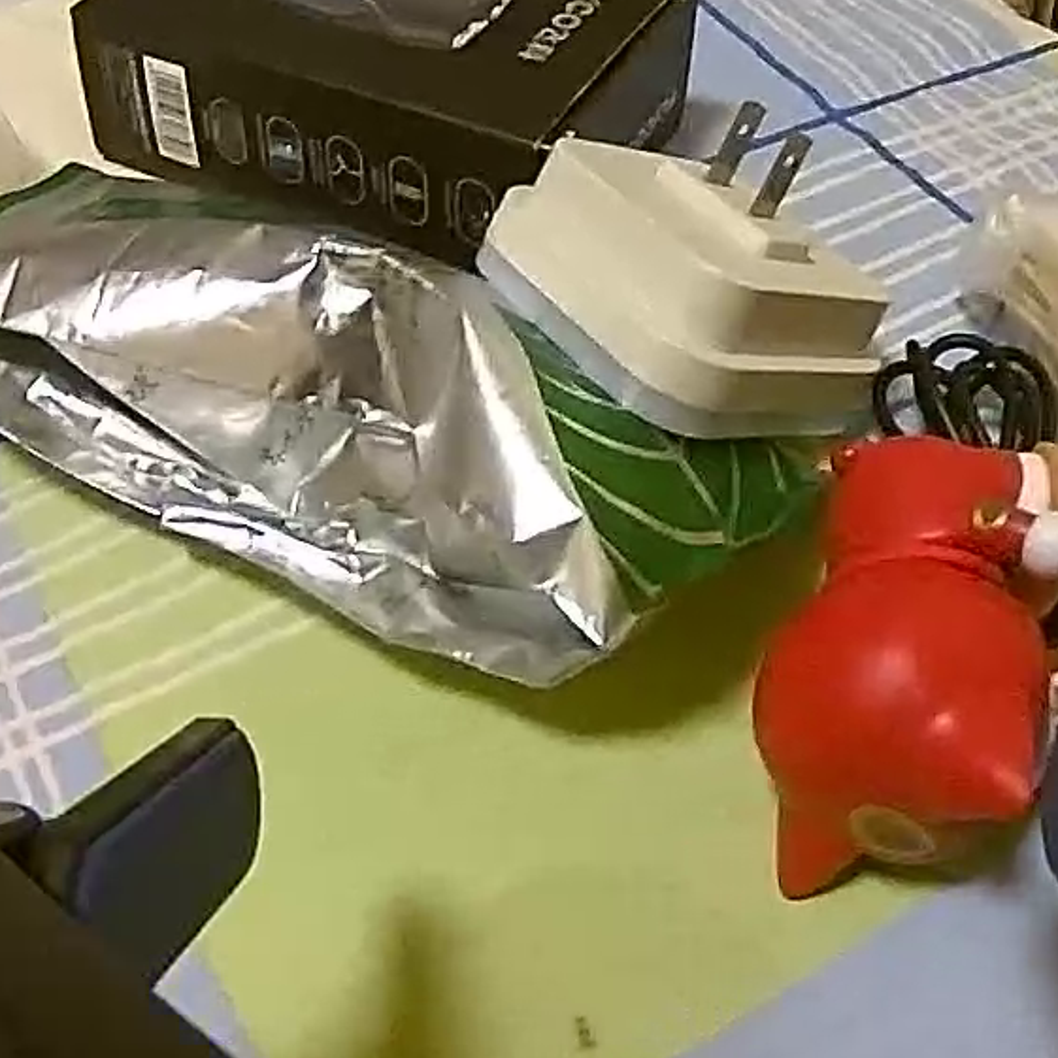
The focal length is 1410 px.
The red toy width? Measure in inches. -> 1.6 inches.
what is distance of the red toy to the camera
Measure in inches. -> 7.4 inches.
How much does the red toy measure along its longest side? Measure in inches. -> 2.6 inches.
